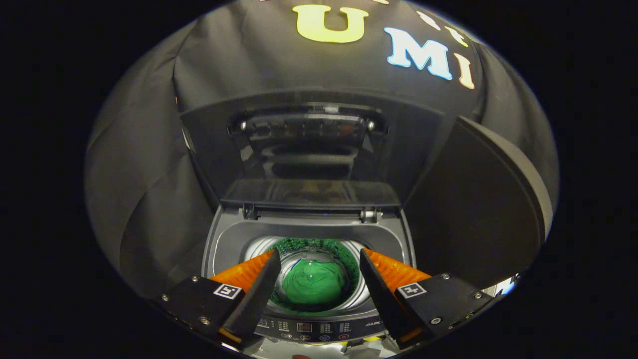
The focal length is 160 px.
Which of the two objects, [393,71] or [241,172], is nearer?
[393,71]

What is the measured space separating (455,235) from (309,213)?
28.5 cm

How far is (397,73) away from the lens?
130 mm

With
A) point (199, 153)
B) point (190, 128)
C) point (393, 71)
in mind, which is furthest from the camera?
point (199, 153)

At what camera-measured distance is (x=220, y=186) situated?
24.5 centimetres

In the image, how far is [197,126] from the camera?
15.8 cm

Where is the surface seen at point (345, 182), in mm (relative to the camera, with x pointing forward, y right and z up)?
(246, 35, 7)

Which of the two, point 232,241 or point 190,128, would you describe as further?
point 232,241

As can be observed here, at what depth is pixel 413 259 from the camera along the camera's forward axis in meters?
0.23

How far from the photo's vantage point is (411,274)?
8.4 cm

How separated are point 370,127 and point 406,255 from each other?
251mm

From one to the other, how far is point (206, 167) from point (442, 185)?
0.43 m

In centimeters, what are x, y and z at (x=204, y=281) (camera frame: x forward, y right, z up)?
(6.0, -7.0, -6.5)

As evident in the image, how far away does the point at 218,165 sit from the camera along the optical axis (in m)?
0.21

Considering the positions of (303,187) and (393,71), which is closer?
(393,71)

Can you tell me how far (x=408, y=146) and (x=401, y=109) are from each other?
0.06m

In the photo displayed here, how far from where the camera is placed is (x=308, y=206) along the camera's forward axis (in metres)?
0.29

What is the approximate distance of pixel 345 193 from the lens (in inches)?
10.37

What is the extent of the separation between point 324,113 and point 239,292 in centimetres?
19.3

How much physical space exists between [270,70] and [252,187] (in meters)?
0.20

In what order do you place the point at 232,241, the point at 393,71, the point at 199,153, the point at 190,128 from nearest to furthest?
the point at 393,71 < the point at 190,128 < the point at 199,153 < the point at 232,241

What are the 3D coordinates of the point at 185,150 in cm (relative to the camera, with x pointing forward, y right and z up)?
(44.0, -52.1, 15.6)

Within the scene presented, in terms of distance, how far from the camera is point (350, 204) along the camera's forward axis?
0.931 feet
